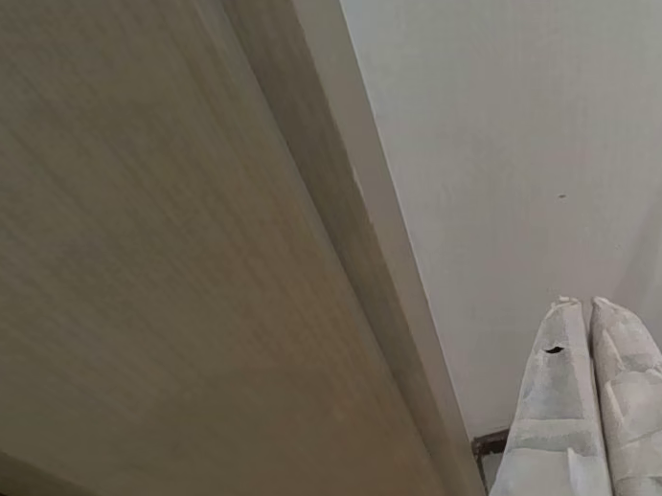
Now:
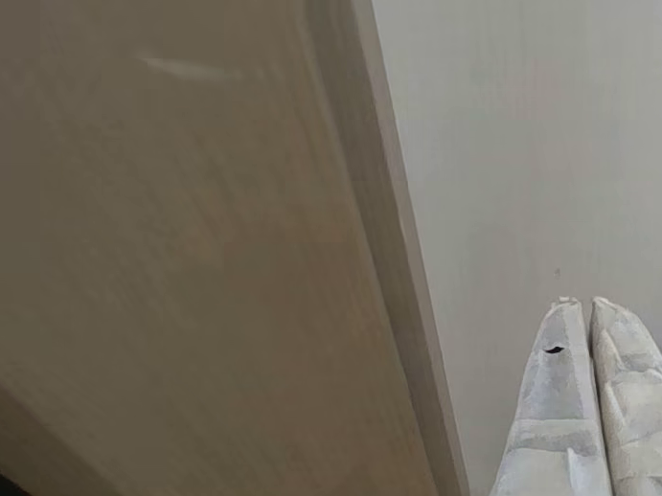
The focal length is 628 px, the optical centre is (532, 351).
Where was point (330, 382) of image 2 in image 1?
[286, 356]
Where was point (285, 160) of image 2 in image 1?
[171, 95]
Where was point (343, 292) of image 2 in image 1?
[286, 259]
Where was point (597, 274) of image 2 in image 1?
[609, 191]
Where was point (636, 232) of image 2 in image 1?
[657, 142]
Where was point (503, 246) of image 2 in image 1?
[498, 161]
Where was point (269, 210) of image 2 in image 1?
[164, 163]
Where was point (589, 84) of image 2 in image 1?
out of view
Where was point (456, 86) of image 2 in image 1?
out of view
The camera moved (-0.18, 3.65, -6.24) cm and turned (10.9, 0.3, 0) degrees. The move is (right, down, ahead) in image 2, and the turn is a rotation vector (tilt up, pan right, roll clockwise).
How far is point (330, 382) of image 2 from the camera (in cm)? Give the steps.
Same point in image 1: (286, 356)
Lens distortion: small
Corrected for the turn = (286, 356) rotated by (-10.9, -0.3, 0) degrees = (277, 477)
Shift in y = 477 − 382 = 95 px
Pixels from centre = 477 − 351 = 126 px
Depth = (focal length × move down − pixels from centre × move ahead) / shift = (628 × 3.65 − 126 × (-6.24)) / 95 = (2292.2 − (-786.24)) / 95 = 3078.44 / 95 = 32.4 cm
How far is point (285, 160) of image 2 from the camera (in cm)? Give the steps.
Same point in image 1: (171, 95)
Lens distortion: small
Corrected for the turn = (171, 95) rotated by (-10.9, -0.3, 0) degrees = (187, 225)
Shift in x = 187 − 285 = -98 px
Pixels from centre = 187 − 532 = -345 px
Depth = (focal length × move right − pixels from centre × move ahead) / shift = (628 × (-0.18) − (-345) × (-6.24)) / (-98) = (-113.04 − 2152.8) / (-98) = -2265.84 / (-98) = 23.1 cm
